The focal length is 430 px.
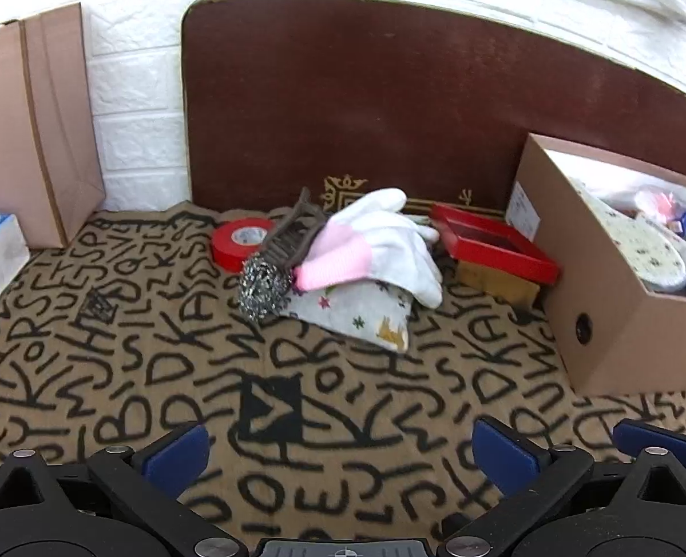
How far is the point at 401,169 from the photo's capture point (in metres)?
0.475

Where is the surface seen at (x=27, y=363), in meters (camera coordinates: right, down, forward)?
(-0.262, 0.063, 0.279)

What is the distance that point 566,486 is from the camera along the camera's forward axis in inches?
2.81

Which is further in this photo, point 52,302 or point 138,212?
point 138,212

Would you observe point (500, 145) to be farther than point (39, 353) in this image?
Yes

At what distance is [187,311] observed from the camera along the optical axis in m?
0.338

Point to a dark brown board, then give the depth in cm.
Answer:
[411,99], 42.6 cm

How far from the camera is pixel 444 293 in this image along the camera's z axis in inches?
15.21

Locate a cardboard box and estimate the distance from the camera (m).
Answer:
(663, 334), 0.252 m

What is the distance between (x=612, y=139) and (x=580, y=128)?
51 millimetres

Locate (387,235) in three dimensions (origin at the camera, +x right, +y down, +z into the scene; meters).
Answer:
(0.033, -0.033, 0.319)

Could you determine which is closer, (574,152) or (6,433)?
(6,433)

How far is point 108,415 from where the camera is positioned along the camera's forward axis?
0.258 meters

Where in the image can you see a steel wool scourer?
(264,288)

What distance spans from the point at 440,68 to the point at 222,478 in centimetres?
42.2

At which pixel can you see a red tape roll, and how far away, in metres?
(240, 242), 0.399 metres

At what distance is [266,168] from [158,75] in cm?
17.1

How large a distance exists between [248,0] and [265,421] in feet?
1.290

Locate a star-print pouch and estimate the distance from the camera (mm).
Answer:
[360, 317], 320 mm

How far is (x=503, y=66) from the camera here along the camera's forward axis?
1.303ft

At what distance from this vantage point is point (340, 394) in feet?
0.946

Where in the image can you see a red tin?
(494, 245)

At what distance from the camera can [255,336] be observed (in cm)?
32.4
